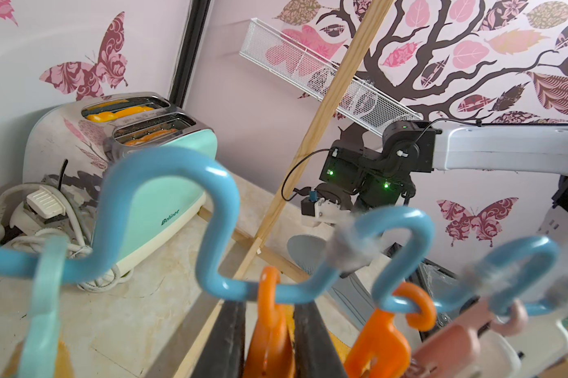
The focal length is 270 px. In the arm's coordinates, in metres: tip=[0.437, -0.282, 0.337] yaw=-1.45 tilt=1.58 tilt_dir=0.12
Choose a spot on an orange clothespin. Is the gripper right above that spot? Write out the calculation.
Orange clothespin: at (267, 343)
Going straight down, the gripper lands at: (264, 309)
Error right in the picture ≈ -0.002 m
Error up in the picture ≈ -0.017 m
Picture right, in the arm's axes = (cos(yaw), sin(yaw)) = (cos(-1.45), sin(-1.45)) = (0.121, -0.993)
Picture up, in the arm's axes = (-sin(yaw), cos(yaw)) = (0.993, 0.121)
Move = error right × picture right + error up × picture up = -0.002 × (0.121, -0.993) + (-0.017) × (0.993, 0.121) = (-0.017, 0.000) m
New position = tip + move = (0.437, -0.282) + (-0.017, 0.000) = (0.420, -0.282) m
Distance to move = √((-0.017)² + 0.000²) = 0.017 m
Lined up (within 0.02 m)? 0.017 < 0.02, so yes
